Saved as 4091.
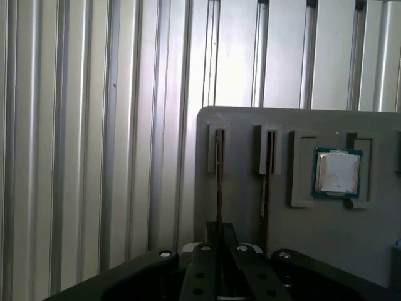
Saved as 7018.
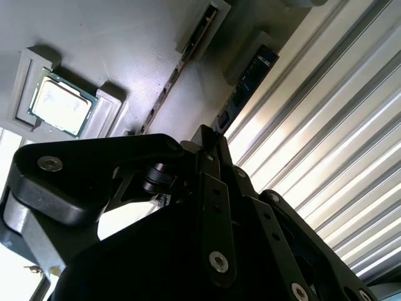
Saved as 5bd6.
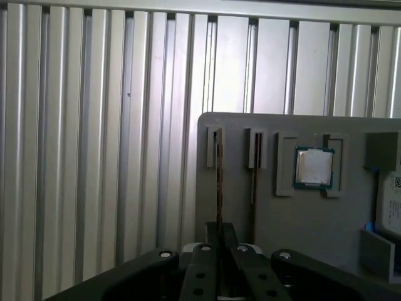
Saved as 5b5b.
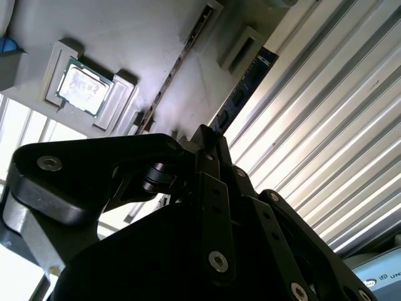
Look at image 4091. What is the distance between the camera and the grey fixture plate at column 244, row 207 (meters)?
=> 0.191 m
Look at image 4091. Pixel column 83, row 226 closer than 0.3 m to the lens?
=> Yes
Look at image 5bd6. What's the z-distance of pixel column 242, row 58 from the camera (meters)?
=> 0.235 m
